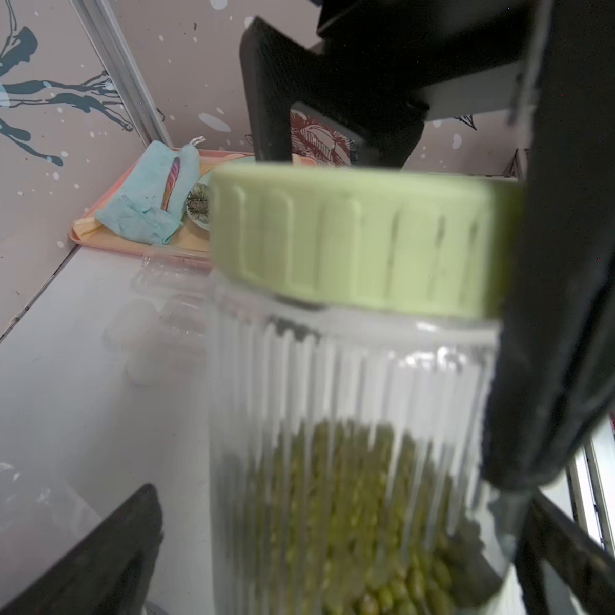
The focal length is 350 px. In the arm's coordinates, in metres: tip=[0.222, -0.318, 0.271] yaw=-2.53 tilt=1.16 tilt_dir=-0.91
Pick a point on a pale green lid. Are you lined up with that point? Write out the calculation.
Pale green lid: at (359, 234)
Where the gripper would land, going straight down: (363, 571)
Offset right in the image ≈ 0.014 m
Offset up in the image ≈ 0.012 m
Image right, in the arm's axes = (cos(yaw), sin(yaw)) = (cos(-2.53), sin(-2.53)) = (-0.819, -0.574)
Image up, in the arm's axes = (-sin(yaw), cos(yaw)) = (0.574, -0.819)
Move = offset right × image right + offset up × image up = 0.014 × (-0.819, -0.574) + 0.012 × (0.574, -0.819) = (-0.005, -0.018) m
Goal = tip + move = (0.222, -0.318) + (-0.005, -0.018) = (0.217, -0.336) m
Distance to move = √((-0.005)² + (-0.018)²) = 0.019 m
Lined up (within 0.02 m)? 0.019 < 0.02, so yes
